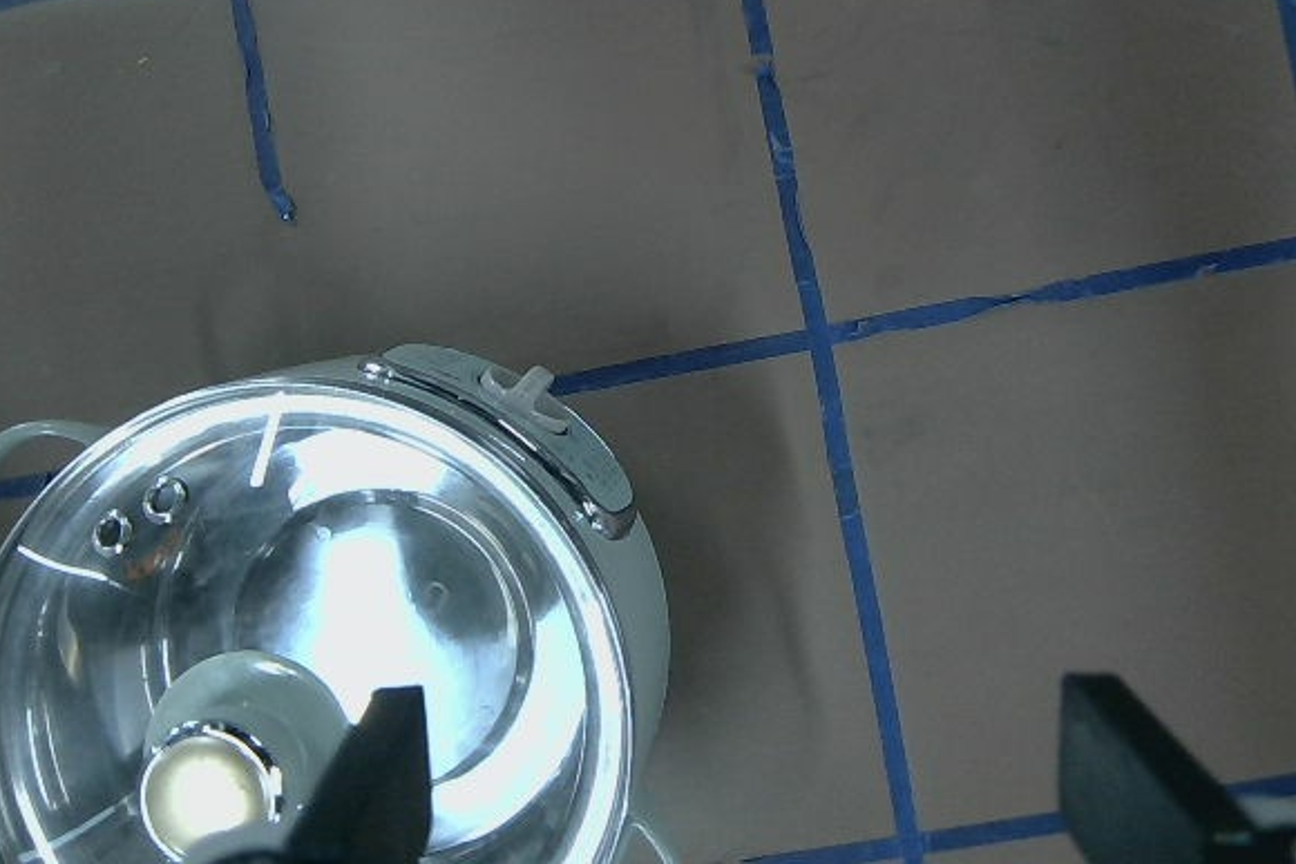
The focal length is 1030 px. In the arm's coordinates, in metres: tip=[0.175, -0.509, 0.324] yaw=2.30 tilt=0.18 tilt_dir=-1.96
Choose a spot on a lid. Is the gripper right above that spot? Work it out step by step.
Lid: pixel (387, 621)
Spot straight below the gripper: (743, 498)
Error right in the image: about -0.157 m
Error up in the image: about -0.049 m
Image right, in the arm's axes = (cos(yaw), sin(yaw)) = (cos(2.30), sin(2.30)) = (-0.666, 0.746)
Image up, in the arm's axes = (-sin(yaw), cos(yaw)) = (-0.746, -0.666)
Move = error right * image right + error up * image up = -0.157 * (-0.666, 0.746) + (-0.049) * (-0.746, -0.666) = (0.141, -0.084) m
Goal = tip + move = (0.175, -0.509) + (0.141, -0.084) = (0.316, -0.593) m
Length of the move = sqrt(0.141^2 + (-0.084)^2) = 0.164 m
Lined up (within 0.02 m)? 0.164 >= 0.02, so no
